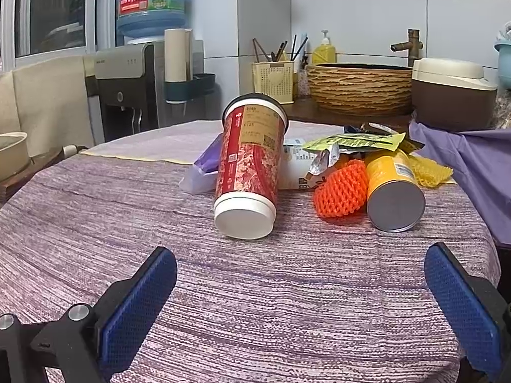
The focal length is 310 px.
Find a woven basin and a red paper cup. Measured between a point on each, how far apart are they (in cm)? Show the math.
Woven basin: pixel (360, 87), depth ≈ 84.6 cm
Red paper cup: pixel (247, 169), depth ≈ 31.8 cm
Gap in the image plane ≈ 31.1 cm
Depth gap = 84.6 - 31.8 = 52.8 cm
Distance = √(gap in the image plane² + depth gap²) = √(31.1² + 52.8²) = 61.3 cm
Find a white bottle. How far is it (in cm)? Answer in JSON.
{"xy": [297, 167], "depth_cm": 41.5}
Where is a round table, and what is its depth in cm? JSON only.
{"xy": [249, 315], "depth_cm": 22.6}
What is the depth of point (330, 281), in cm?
26.7
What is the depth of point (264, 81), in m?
1.06
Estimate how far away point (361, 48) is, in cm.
121.6
